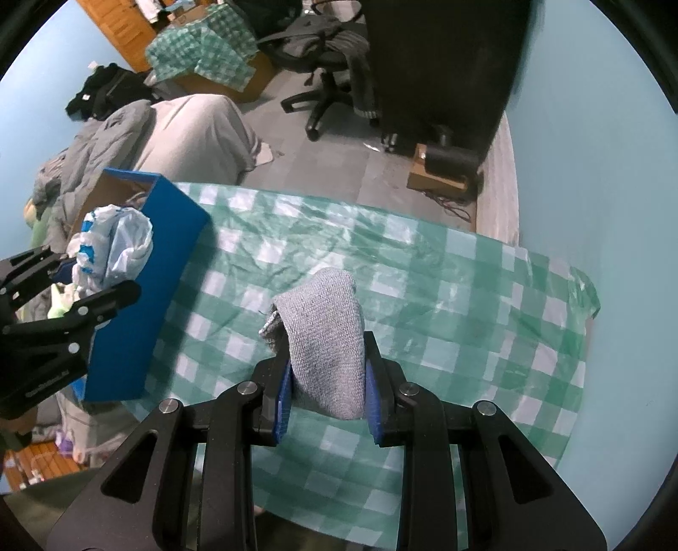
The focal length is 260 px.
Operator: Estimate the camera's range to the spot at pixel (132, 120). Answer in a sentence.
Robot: From the look of it, the spot at pixel (132, 120) is 761 mm from the camera.
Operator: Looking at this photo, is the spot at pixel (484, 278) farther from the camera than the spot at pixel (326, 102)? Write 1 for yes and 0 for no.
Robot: 0
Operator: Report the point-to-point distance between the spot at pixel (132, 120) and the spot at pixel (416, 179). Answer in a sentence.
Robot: A straight line from the spot at pixel (132, 120) to the spot at pixel (416, 179) would be 1284 mm long.
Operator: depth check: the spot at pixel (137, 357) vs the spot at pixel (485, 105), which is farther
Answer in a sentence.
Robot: Comparing the spot at pixel (485, 105) and the spot at pixel (137, 357), the more distant object is the spot at pixel (485, 105).
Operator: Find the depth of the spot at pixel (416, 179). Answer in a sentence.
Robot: In camera coordinates, the spot at pixel (416, 179) has a depth of 978 mm.
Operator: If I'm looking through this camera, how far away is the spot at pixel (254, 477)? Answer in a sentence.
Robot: From where the picture was taken, the spot at pixel (254, 477) is about 229 mm away.
